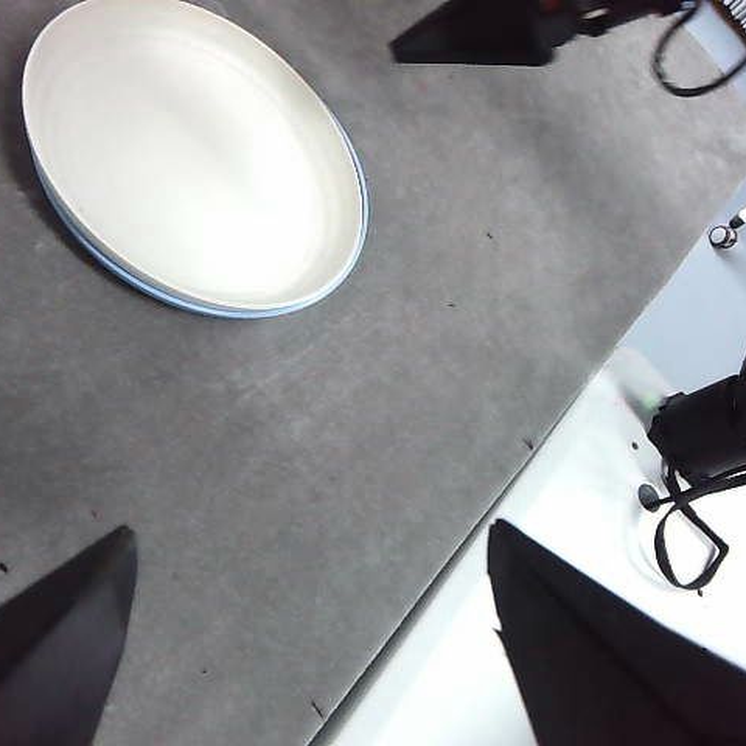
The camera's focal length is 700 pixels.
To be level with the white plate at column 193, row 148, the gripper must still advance 34.8 centimeters.
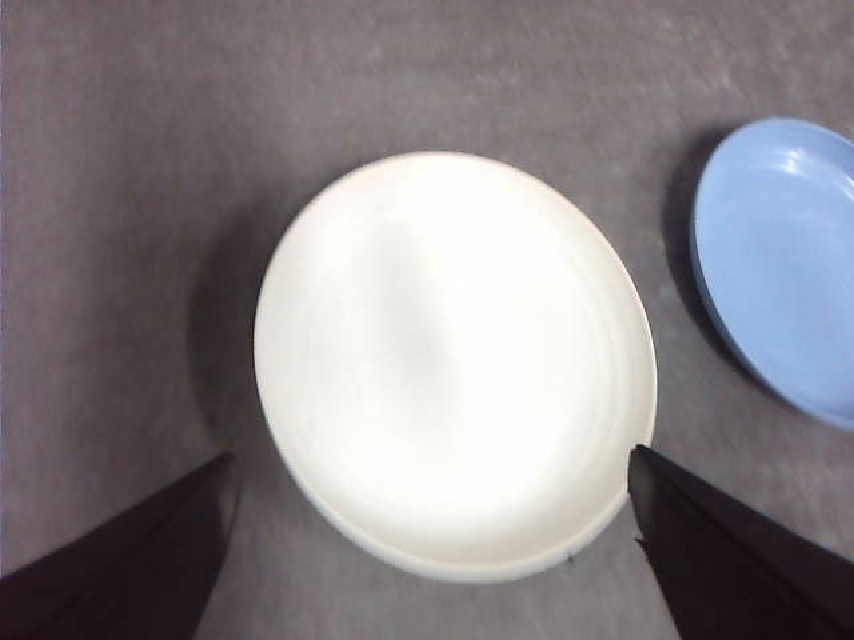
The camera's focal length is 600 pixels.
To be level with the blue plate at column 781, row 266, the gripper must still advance 27.7 centimeters.
